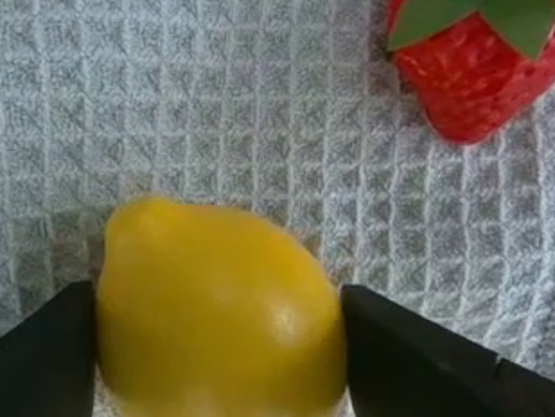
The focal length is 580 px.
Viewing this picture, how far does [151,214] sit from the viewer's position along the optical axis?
97mm

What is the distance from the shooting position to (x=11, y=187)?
0.300 ft

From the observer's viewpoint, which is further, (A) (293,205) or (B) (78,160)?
(A) (293,205)

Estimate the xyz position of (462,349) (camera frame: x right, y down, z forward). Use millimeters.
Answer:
(25, 19, 85)

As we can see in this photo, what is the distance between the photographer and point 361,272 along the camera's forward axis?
0.121 meters

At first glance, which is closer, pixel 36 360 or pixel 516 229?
pixel 36 360

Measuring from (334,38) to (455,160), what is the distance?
3.4cm

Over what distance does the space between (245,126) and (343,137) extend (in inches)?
0.80

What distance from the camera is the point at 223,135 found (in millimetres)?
109

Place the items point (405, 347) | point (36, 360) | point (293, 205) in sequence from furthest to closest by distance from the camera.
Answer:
point (293, 205)
point (405, 347)
point (36, 360)

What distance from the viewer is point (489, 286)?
126 millimetres

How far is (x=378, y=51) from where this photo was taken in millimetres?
118

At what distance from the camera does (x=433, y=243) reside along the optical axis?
124 mm

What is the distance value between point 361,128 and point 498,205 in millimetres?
32

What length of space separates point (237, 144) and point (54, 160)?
0.034 metres

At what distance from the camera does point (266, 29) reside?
0.109 meters

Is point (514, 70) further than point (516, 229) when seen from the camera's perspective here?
No

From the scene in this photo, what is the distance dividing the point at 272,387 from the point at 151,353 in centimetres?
1.9

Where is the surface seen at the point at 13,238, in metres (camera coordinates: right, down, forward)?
(-0.044, 0.005, 0.092)

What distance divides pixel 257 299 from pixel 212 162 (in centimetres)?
3.0

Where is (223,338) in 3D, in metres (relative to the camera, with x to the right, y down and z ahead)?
(-0.008, 0.020, 0.089)

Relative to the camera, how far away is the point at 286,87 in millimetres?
112

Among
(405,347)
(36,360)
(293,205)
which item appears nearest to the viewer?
(36,360)
